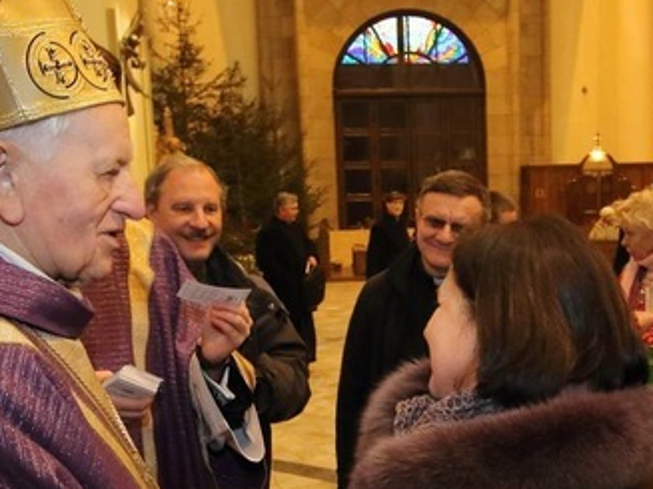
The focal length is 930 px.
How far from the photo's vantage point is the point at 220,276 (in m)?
3.30

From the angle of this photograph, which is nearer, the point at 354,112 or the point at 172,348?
the point at 172,348

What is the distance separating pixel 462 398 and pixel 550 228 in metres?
0.29

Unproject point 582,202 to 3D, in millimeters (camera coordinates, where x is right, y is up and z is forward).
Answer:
(3996, 668, 14392)

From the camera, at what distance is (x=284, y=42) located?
16.3 metres

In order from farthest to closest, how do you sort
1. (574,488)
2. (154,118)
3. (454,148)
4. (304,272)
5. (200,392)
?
(454,148)
(154,118)
(304,272)
(200,392)
(574,488)

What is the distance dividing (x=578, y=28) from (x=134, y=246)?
49.6 feet

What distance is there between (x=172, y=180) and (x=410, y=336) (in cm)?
94

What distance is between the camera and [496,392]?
1298 mm

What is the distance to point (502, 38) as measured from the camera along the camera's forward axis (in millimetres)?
16108

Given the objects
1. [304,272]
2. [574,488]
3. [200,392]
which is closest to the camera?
[574,488]

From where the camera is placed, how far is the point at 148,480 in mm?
1362

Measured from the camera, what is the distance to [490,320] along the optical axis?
131cm

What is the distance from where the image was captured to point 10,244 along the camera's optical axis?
4.23 ft

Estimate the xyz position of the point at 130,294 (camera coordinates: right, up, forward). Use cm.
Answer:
(-48, -13, 242)

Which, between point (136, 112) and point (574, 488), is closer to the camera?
point (574, 488)

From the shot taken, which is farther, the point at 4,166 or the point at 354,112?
the point at 354,112

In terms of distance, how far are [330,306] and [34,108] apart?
1145cm

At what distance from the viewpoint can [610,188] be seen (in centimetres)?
1425

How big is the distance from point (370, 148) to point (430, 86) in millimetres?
1490

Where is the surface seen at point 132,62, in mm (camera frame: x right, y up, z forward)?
(-1739, 1640, 9136)

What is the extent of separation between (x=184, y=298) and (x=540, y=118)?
14.6 m

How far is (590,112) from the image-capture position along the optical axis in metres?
16.3
